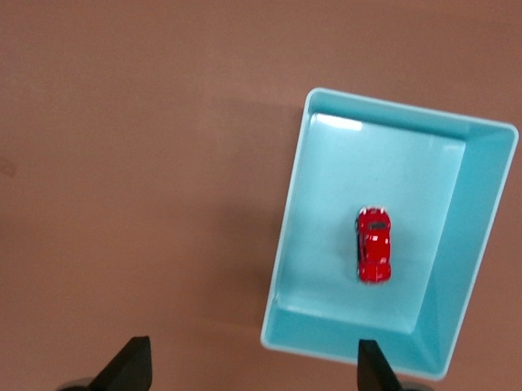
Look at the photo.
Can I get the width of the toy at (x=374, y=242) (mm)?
It measures about 42 millimetres.
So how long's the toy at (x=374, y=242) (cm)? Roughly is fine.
close to 10 centimetres
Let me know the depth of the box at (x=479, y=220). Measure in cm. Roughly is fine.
That's 42 centimetres.
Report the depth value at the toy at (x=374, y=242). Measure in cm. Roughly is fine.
That's 46 centimetres.
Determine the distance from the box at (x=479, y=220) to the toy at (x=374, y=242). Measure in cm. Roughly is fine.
Approximately 13 centimetres.
